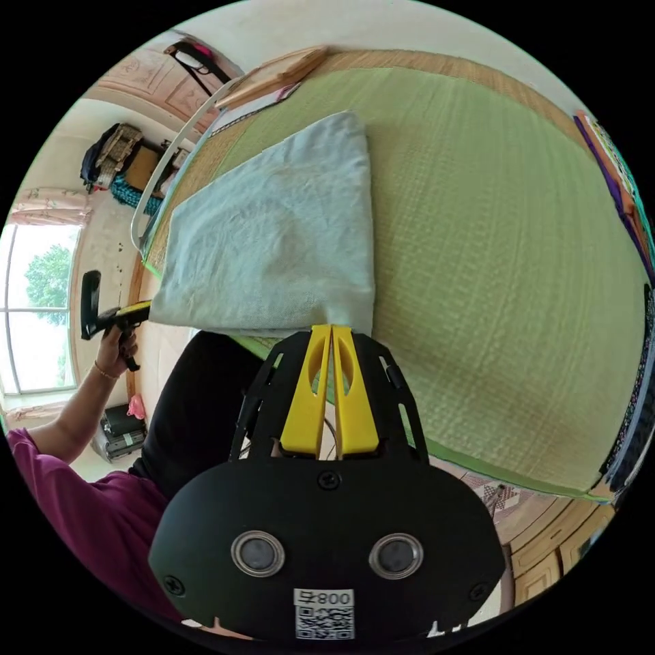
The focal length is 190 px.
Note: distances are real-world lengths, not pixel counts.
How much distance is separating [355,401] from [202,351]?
374 millimetres

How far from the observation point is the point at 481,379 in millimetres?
197

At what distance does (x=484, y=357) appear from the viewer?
0.641 ft

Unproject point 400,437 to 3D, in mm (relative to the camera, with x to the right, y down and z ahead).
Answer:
(25, 37, 61)

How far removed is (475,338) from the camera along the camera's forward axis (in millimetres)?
199

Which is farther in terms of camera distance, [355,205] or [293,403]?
[355,205]

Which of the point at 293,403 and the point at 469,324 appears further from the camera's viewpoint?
the point at 469,324

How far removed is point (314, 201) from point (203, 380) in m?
0.362

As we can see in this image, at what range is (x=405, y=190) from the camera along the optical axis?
0.211 meters

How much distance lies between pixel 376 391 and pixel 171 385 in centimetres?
44.3

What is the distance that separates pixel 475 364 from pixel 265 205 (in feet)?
1.268

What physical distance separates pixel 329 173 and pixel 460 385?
34.8 centimetres

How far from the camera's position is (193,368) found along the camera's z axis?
0.322 metres

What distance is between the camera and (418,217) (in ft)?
0.684

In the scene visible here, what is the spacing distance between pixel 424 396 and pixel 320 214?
0.278 m

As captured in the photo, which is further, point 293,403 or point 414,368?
point 414,368

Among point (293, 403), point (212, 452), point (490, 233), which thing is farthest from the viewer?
point (212, 452)

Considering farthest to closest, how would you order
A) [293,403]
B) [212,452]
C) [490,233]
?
[212,452] → [490,233] → [293,403]

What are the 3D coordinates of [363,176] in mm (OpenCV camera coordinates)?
(45, -222, 213)

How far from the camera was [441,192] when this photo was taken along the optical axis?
0.638ft

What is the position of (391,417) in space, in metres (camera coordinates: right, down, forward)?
(0.023, 0.032, 0.068)

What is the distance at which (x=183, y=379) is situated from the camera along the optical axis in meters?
0.316

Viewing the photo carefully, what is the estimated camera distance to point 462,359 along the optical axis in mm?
205
